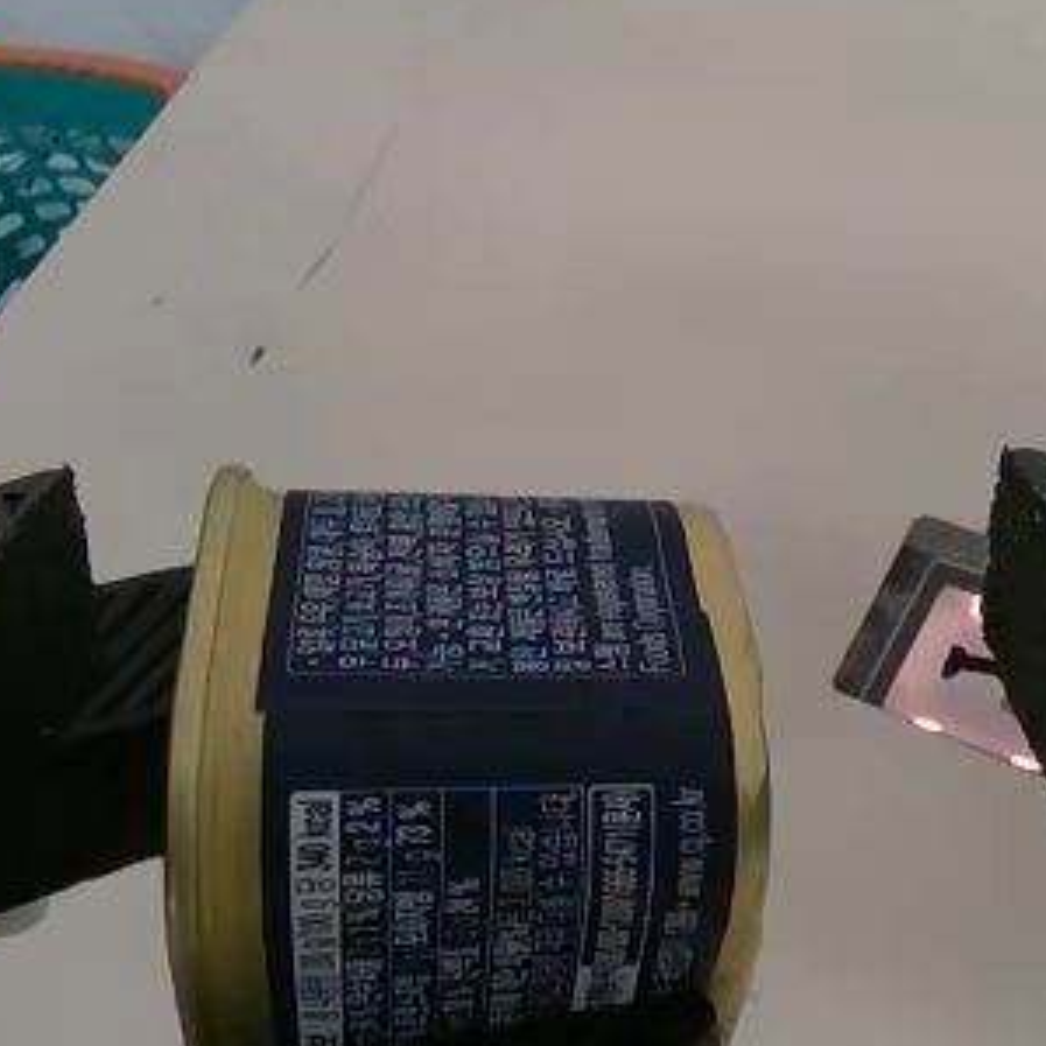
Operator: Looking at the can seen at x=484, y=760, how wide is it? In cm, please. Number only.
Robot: 5.2
